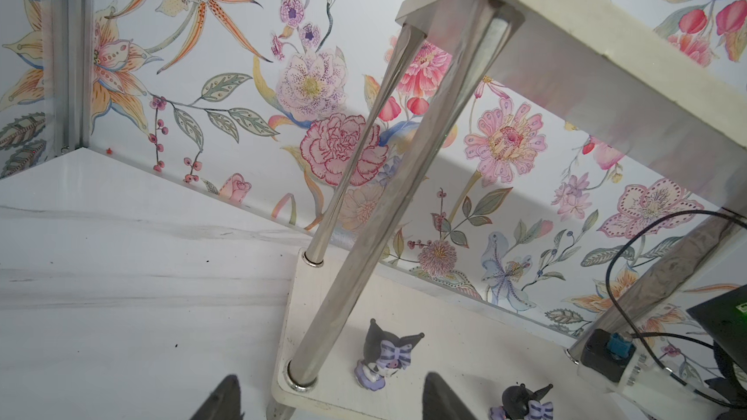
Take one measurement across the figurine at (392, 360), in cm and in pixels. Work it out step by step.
True size ≈ 3.9 cm
Opposite edges: (363, 351), (408, 365)
Apparent size = √((408 - 363)² + (365 - 351)²) = 47 px
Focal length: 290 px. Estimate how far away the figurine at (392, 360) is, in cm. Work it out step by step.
Distance = focal length × true size / apparent size = 290 × 3.9 / 47 = 24.1 cm
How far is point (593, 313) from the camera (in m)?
0.731
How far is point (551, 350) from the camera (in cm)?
46.9
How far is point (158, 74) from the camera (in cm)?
48.5
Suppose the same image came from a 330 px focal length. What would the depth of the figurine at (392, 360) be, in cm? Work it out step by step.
Distance = focal length × true size / apparent size = 330 × 3.9 / 47 = 27.4 cm
